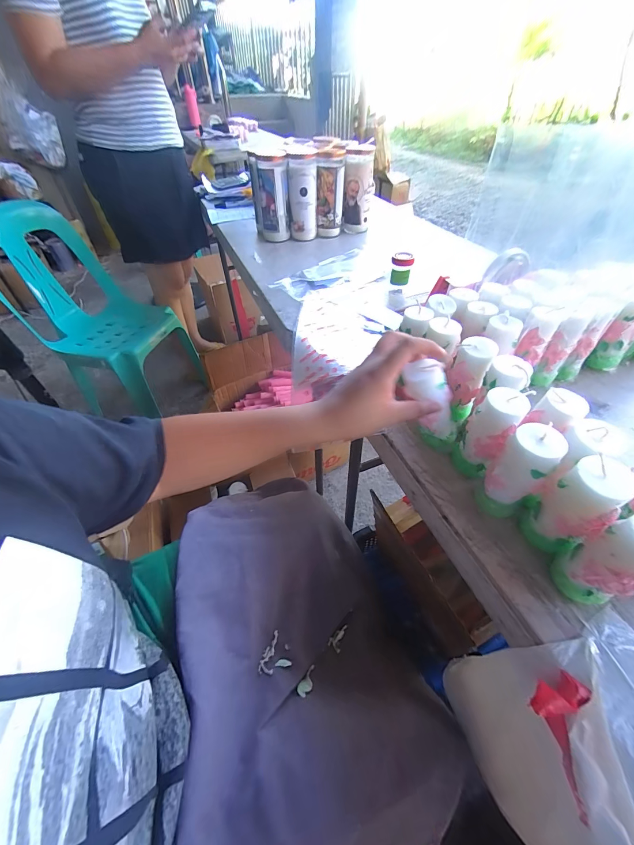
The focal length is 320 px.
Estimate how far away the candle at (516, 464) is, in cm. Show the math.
Opposite edges: (553, 427), (483, 510)
Actual size ≈ 10.0 cm
Size in pixels = √((553 - 483)² + (510 - 427)²) = 109 px
Distance from the camera = focal length · actual size / size in pixels = 320 · 10.0 / 109 = 29.4 cm
